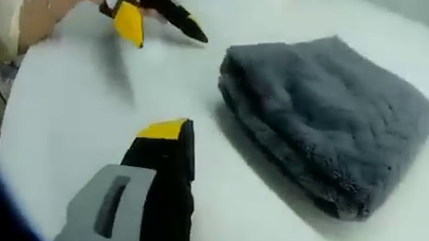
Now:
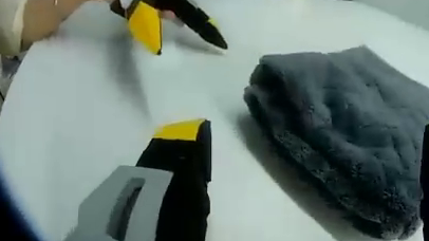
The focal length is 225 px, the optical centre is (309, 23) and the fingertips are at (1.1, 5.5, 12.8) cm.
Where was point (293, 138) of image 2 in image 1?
[256, 121]
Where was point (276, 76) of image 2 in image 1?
[239, 65]
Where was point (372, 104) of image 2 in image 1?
[332, 90]
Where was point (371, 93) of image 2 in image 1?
[332, 80]
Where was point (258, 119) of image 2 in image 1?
[229, 105]
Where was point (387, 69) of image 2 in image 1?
[353, 57]
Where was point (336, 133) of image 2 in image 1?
[296, 117]
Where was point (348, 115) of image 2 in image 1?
[305, 100]
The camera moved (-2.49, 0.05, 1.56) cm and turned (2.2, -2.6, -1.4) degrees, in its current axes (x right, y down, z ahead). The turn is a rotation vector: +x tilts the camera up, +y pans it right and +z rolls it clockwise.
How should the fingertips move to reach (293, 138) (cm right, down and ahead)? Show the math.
In image 1: (256, 121)
Lens distortion: too large to triangulate
Estimated depth ≈ 14.5 cm
Right of the camera ≈ -1.2 cm
Down from the camera ≈ 8.2 cm
From the fingertips = (right, down, depth) - fingertips = (-1.2, 8.2, 14.5) - (1.1, 5.5, 12.8) = (-2.3, 2.7, 1.7) cm
Between the fingers? no
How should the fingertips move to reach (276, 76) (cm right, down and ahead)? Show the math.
In image 1: (239, 65)
Lens distortion: small
Without the rotation = (239, 65) rotated by (-2.2, 2.6, 1.4) degrees = (248, 72)
Parallax in x = 248 - 276 = -28 px
Pixels from centre = 248 - 309 = -61 px
Depth = (focal length × move right - pixels from centre × move ahead) / parallax = (225 × (-2.49) - (-61) × 1.56) / (-28) = (-560.25 - (-95.16)) / (-28) = -465.09 / (-28) = 16.6 cm
Right of the camera = (x - centre x) × depth / focal length = (276 - 309) × 16.6 / 225 = -2.4 cm
Down from the camera = (y - centre y) × depth / focal length = (76 - 23) × 16.6 / 225 = 3.9 cm
From the fingertips = (right, down, depth) - fingertips = (-2.4, 3.9, 16.6) - (1.1, 5.5, 12.8) = (-3.5, -1.6, 3.8) cm
Between the fingers? no
